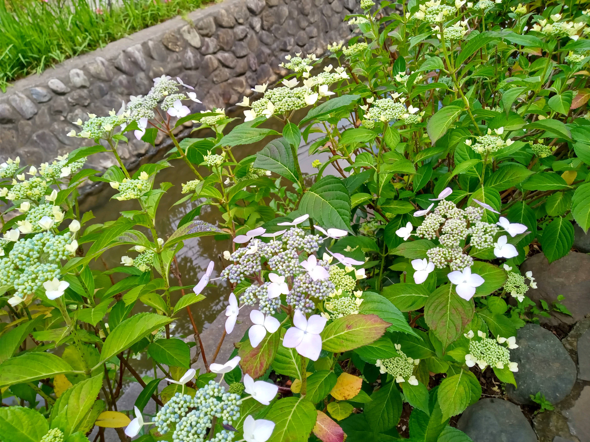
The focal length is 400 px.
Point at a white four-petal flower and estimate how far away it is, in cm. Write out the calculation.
Location: (305, 335)
Edges: (300, 310), (304, 356)
Apparent size = √((304 - 300)² + (356 - 310)²) = 46 px
True size ≈ 5.1 cm
Depth = focal length × true size / apparent size = 400 × 5.1 / 46 = 44.3 cm
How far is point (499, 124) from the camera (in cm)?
71.9
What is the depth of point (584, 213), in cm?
64.3
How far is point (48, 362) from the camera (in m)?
0.52
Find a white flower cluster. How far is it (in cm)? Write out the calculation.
Location: (399, 366)
Edges: (377, 359), (417, 379)
Apparent size = √((417 - 377)² + (379 - 359)²) = 45 px
True size ≈ 7.4 cm
Depth = focal length × true size / apparent size = 400 × 7.4 / 45 = 65.8 cm
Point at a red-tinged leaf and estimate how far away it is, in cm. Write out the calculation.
Location: (352, 332)
Edges: (322, 341), (389, 323)
Apparent size = √((389 - 322)² + (341 - 323)²) = 69 px
True size ≈ 8.7 cm
Depth = focal length × true size / apparent size = 400 × 8.7 / 69 = 50.4 cm
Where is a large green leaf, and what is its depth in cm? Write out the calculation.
Location: (131, 333)
Edges: (100, 353), (160, 315)
Apparent size = √((160 - 100)² + (353 - 315)²) = 71 px
True size ≈ 9.6 cm
Depth = focal length × true size / apparent size = 400 × 9.6 / 71 = 54.1 cm
